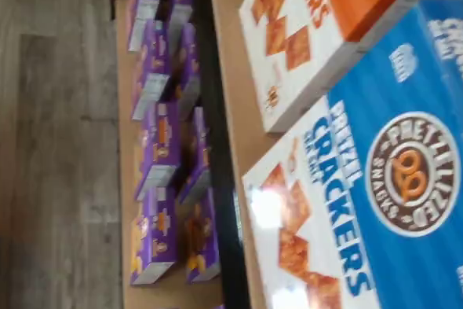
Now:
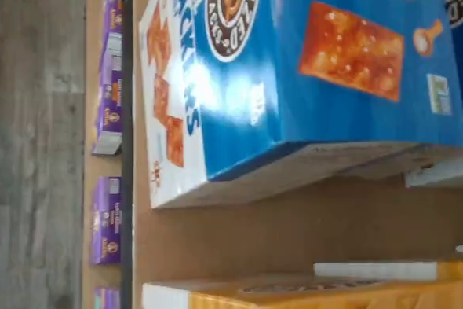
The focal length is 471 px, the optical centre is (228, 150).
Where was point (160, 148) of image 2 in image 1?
[296, 300]
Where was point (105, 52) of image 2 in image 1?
[145, 182]
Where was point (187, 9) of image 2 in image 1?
[336, 180]
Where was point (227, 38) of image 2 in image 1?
[409, 215]
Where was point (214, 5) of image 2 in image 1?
[382, 183]
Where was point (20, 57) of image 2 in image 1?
[56, 192]
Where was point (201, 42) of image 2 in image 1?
[364, 213]
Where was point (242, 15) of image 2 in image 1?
[430, 199]
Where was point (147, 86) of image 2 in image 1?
[261, 238]
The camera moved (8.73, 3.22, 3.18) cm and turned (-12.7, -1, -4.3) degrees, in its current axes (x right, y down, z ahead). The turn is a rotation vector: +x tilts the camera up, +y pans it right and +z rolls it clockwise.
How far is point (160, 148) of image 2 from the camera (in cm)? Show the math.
In image 1: (296, 300)
Lens distortion: small
Without the rotation = (296, 300) rotated by (12.7, 1, 4.3) degrees = (294, 196)
Shift in x = 294 - 160 = 134 px
Pixels from centre = 294 - 228 = 66 px
Depth = (focal length * move right - pixels from centre * move ahead) / shift = (471 * 8.73 - 66 * 3.18) / 134 = (4111.83 - 209.88) / 134 = 3901.95 / 134 = 29.1 cm
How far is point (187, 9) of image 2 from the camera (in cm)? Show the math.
In image 1: (336, 180)
Lens distortion: small
Without the rotation = (336, 180) rotated by (12.7, 1, 4.3) degrees = (347, 83)
Shift in x = 347 - 187 = 160 px
Pixels from centre = 347 - 228 = 119 px
Depth = (focal length * move right - pixels from centre * move ahead) / shift = (471 * 8.73 - 119 * 3.18) / 160 = (4111.83 - 378.42) / 160 = 3733.41 / 160 = 23.3 cm
